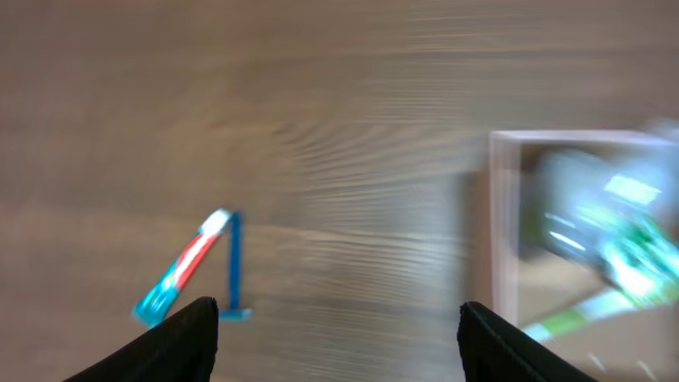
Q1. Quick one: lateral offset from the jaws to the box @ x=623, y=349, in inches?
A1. right by 10.1 in

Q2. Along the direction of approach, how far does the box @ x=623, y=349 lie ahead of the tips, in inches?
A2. 5.7 in

